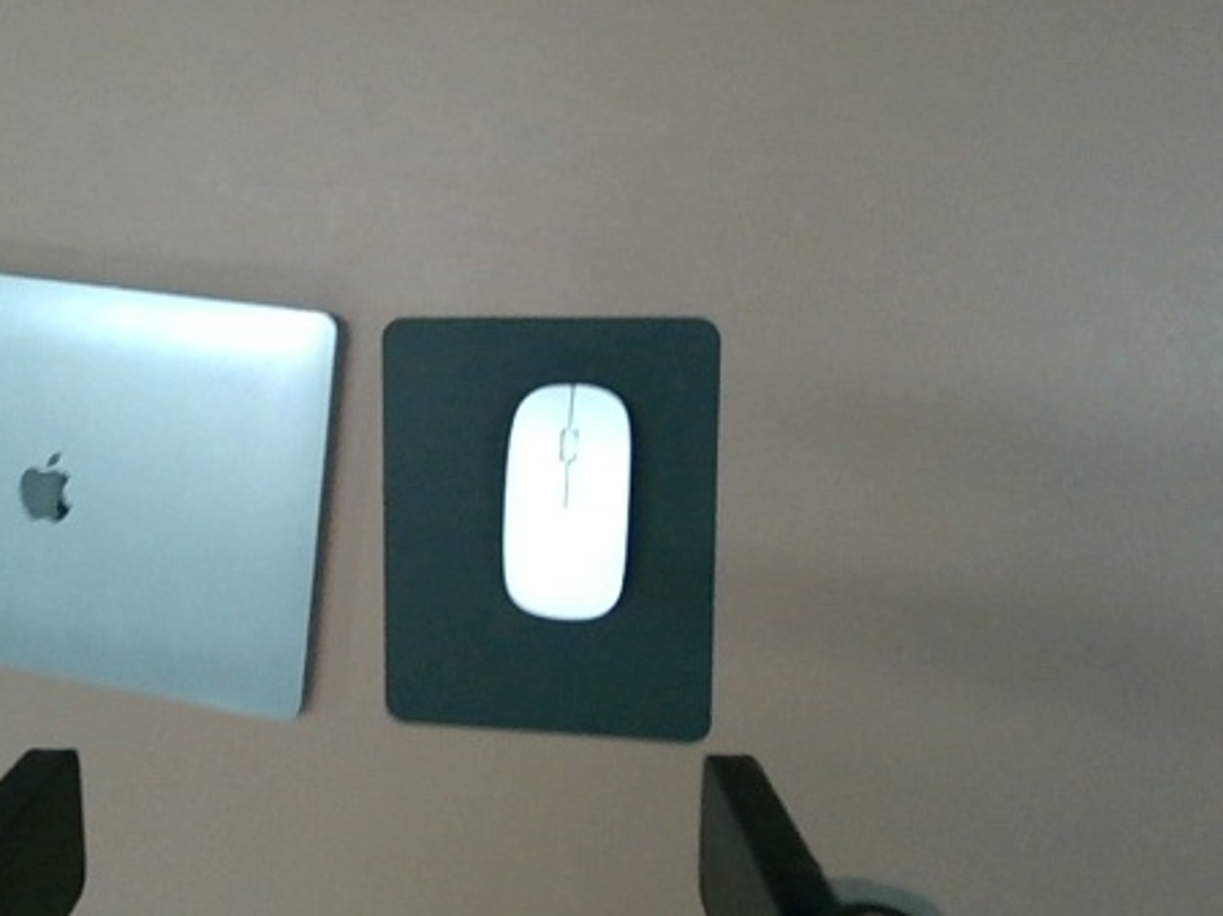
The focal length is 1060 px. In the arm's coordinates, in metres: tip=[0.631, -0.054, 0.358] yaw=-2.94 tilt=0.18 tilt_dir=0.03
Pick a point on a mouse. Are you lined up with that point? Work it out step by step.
Mouse: pixel (566, 487)
Spot straight below the gripper: (561, 497)
Offset right in the image ~ 0.002 m
Offset up in the image ~ 0.005 m
Image right, in the arm's axes = (cos(yaw), sin(yaw)) = (cos(-2.94), sin(-2.94)) = (-0.980, -0.200)
Image up, in the arm's axes = (-sin(yaw), cos(yaw)) = (0.200, -0.980)
Move = offset right * image right + offset up * image up = 0.002 * (-0.980, -0.200) + 0.005 * (0.200, -0.980) = (-0.001, -0.005) m
New position = tip + move = (0.631, -0.054) + (-0.001, -0.005) = (0.630, -0.059) m
Length of the move = sqrt((-0.001)**2 + (-0.005)**2) = 0.005 m
Lined up (within 0.02 m)? 0.005 < 0.02, so yes
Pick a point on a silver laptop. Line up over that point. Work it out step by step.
Silver laptop: pixel (58, 479)
Spot straight below the gripper: (561, 497)
Offset right in the image ~ -0.267 m
Offset up in the image ~ 0.008 m
Image right, in the arm's axes = (cos(yaw), sin(yaw)) = (cos(-2.94), sin(-2.94)) = (-0.980, -0.200)
Image up, in the arm's axes = (-sin(yaw), cos(yaw)) = (0.200, -0.980)
Move = offset right * image right + offset up * image up = -0.267 * (-0.980, -0.200) + 0.008 * (0.200, -0.980) = (0.263, 0.046) m
New position = tip + move = (0.631, -0.054) + (0.263, 0.046) = (0.894, -0.008) m
Length of the move = sqrt(0.263**2 + 0.046**2) = 0.267 m
Lined up before the move (within 0.02 m)? 0.267 >= 0.02, so no
